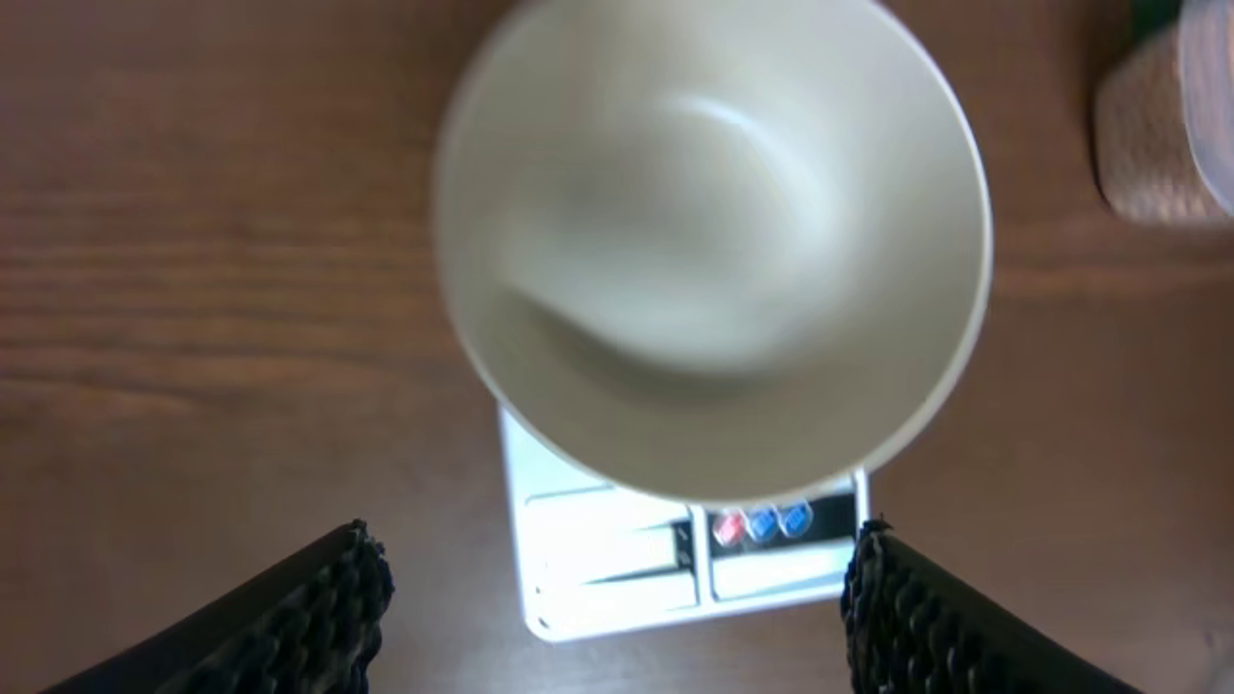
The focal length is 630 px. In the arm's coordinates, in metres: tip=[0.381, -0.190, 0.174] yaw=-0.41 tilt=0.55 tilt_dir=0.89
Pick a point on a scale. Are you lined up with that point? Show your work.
Scale: pixel (637, 560)
Where the gripper would land: (556, 461)
Gap right in the image ≈ 0.034 m
Gap up in the image ≈ -0.041 m
Image right, in the arm's axes = (cos(yaw), sin(yaw)) = (cos(-0.41), sin(-0.41)) = (0.917, -0.399)
Image up, in the arm's axes = (-sin(yaw), cos(yaw)) = (0.399, 0.917)
Move = gap right × image right + gap up × image up = 0.034 × (0.917, -0.399) + (-0.041) × (0.399, 0.917) = (0.015, -0.051) m
New position = tip + move = (0.381, -0.190) + (0.015, -0.051) = (0.396, -0.241) m
Distance to move = √(0.015² + (-0.051)²) = 0.053 m
Lined up (within 0.02 m)? 0.053 ≥ 0.02, so no
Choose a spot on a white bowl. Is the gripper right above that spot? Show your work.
White bowl: pixel (714, 201)
Where the gripper would land: (556, 461)
Gap right in the image ≈ 0.059 m
Gap up in the image ≈ 0.103 m
Image right, in the arm's axes = (cos(yaw), sin(yaw)) = (cos(-0.41), sin(-0.41)) = (0.917, -0.399)
Image up, in the arm's axes = (-sin(yaw), cos(yaw)) = (0.399, 0.917)
Move = gap right × image right + gap up × image up = 0.059 × (0.917, -0.399) + 0.103 × (0.399, 0.917) = (0.095, 0.071) m
New position = tip + move = (0.381, -0.190) + (0.095, 0.071) = (0.476, -0.119) m
Distance to move = √(0.095² + 0.071²) = 0.119 m
Lined up (within 0.02 m)? 0.119 ≥ 0.02, so no
